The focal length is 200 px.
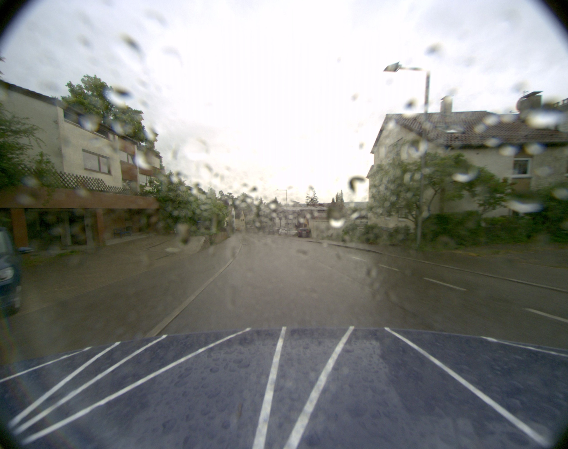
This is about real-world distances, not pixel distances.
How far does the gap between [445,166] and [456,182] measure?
1.15m

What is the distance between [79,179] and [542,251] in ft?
69.3

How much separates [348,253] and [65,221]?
16084 millimetres

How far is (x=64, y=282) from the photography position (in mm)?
6459

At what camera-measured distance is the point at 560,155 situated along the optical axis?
11329 millimetres

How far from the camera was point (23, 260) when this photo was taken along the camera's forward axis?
160 inches

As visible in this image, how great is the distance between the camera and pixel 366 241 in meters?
13.9

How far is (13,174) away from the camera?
23.6 ft

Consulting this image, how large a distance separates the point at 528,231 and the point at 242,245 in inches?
751

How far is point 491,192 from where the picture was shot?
8.54m

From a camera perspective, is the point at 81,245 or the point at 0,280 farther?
the point at 81,245

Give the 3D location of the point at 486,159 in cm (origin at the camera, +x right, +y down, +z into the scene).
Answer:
(1156, -382, 1145)

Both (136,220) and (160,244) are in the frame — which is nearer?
(160,244)

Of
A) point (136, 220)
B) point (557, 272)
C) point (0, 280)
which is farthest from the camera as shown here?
point (136, 220)

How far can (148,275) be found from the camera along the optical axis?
23.6ft

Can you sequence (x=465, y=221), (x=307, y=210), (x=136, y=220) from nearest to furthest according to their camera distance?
(x=465, y=221) < (x=136, y=220) < (x=307, y=210)

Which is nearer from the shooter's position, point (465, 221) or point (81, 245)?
point (465, 221)

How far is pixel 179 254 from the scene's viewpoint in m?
12.5

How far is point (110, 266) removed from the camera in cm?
879

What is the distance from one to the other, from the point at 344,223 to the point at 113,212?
84.7 feet

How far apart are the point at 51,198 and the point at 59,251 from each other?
12.7 feet

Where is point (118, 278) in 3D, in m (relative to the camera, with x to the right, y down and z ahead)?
(-5.71, 1.77, 6.82)

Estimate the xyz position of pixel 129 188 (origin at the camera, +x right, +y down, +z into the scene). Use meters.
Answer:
(-13.52, -3.29, 17.29)
